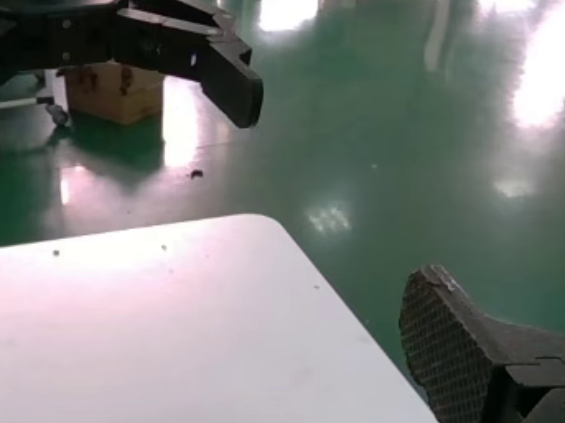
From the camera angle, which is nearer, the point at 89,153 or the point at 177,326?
the point at 177,326

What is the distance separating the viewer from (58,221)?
2236mm

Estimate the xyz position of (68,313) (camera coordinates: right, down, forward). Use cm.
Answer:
(-24.3, 11.6, 78.8)

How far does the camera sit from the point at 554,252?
229.1cm

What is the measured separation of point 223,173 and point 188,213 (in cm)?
29.8

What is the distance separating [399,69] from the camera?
11.550 ft

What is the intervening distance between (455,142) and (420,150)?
15.4 centimetres

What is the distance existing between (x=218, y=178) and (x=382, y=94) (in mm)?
1025

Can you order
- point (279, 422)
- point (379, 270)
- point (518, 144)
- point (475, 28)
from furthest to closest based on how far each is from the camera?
point (475, 28), point (518, 144), point (379, 270), point (279, 422)

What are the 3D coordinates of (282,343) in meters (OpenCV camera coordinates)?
(-0.002, 0.142, 0.785)

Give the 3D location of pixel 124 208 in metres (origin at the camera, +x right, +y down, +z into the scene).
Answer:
(-0.521, -0.012, 2.331)

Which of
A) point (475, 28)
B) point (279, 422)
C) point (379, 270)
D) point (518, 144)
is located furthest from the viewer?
point (475, 28)

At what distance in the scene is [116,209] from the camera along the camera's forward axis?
7.590 ft

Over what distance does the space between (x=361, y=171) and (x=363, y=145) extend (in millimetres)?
219

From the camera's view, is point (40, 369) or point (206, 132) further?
point (206, 132)

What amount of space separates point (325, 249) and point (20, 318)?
1.51 meters

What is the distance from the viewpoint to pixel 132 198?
238.9 centimetres

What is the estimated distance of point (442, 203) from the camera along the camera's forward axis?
98.38 inches

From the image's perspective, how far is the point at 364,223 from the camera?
2.36 m

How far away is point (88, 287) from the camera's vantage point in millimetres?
834

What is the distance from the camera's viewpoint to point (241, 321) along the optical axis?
31.77 inches

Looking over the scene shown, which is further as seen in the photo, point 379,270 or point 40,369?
point 379,270

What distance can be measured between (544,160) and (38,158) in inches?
71.64
